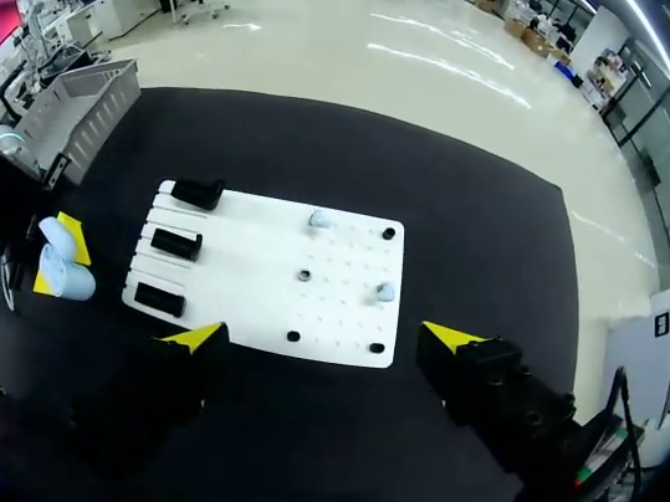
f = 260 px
Which is the far one, pixel (129, 88) or pixel (501, 344)?
pixel (129, 88)
Which is the far one, pixel (389, 399) or pixel (146, 122)?
pixel (146, 122)
Which is the far one, pixel (428, 338) or pixel (397, 223)?
pixel (397, 223)
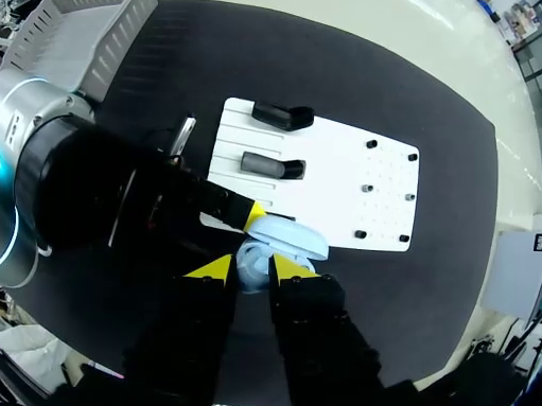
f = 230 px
Which is the far one, pixel (237, 328) or pixel (246, 274)?
pixel (237, 328)
Which is the far one, pixel (80, 105) or pixel (349, 205)?
pixel (349, 205)
Which is the far one, pixel (287, 160) or pixel (401, 93)?
pixel (401, 93)
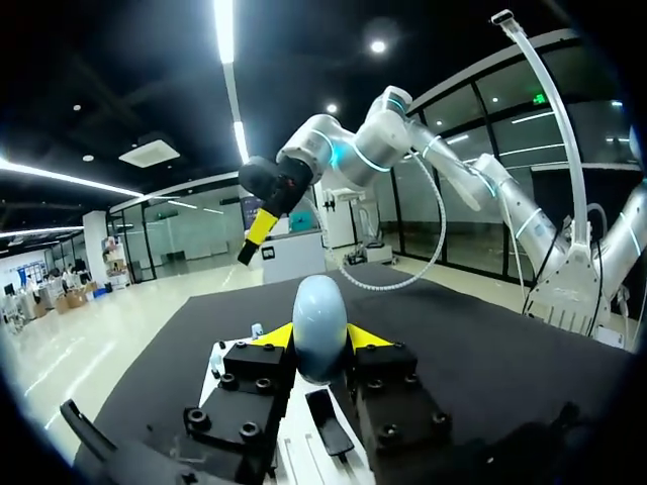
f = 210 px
Which is the far one, pixel (390, 188) or pixel (215, 93)?
pixel (390, 188)
Which is the far one, pixel (447, 261) or pixel (369, 306)?
pixel (447, 261)
Which is the far one, pixel (183, 360) or pixel (371, 231)?
pixel (371, 231)
